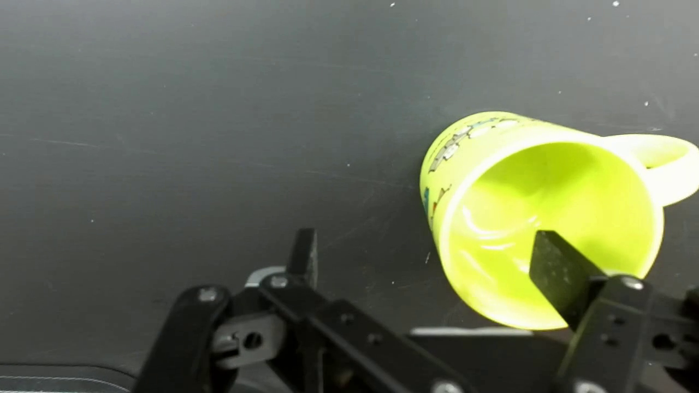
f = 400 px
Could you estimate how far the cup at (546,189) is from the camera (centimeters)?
22.6 centimeters, roughly.
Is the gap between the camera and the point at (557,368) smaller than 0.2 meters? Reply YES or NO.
YES
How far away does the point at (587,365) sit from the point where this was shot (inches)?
About 3.0 inches.
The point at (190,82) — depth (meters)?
About 0.244 meters from the camera.
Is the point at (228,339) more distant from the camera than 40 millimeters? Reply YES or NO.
YES
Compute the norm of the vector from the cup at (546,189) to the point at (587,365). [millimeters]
Straight line: 169 millimeters.
